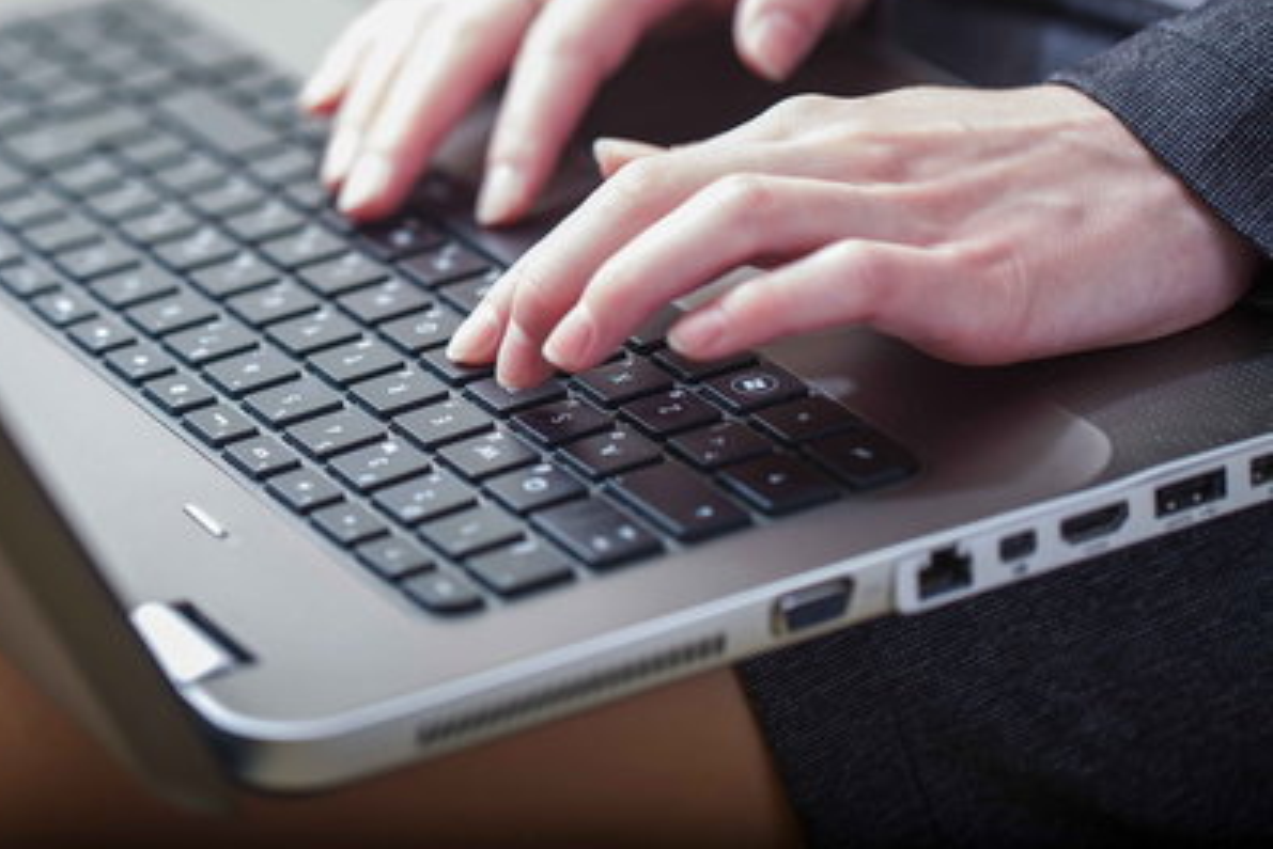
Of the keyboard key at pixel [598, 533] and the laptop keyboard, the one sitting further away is the laptop keyboard.
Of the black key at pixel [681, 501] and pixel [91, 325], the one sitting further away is pixel [91, 325].
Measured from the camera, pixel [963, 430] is 71 cm away.
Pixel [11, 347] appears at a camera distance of 80 cm.
